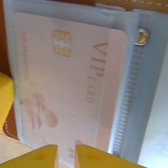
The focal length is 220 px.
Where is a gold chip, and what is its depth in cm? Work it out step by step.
Position in the image: (62, 42)
Endpoints: (61, 55), (62, 30)
Size in the image = sqrt((62 - 61)**2 + (55 - 30)**2) = 25 px
Actual size ~ 1.1 cm
Depth = focal length * actual size / size in the image = 220 * 1.1 / 25 = 9.7 cm
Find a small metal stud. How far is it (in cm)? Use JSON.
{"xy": [143, 37], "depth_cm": 8.4}
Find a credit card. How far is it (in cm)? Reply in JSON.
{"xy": [65, 79], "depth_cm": 10.6}
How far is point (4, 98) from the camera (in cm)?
11.4
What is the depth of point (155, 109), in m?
0.095
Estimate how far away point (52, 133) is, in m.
0.128
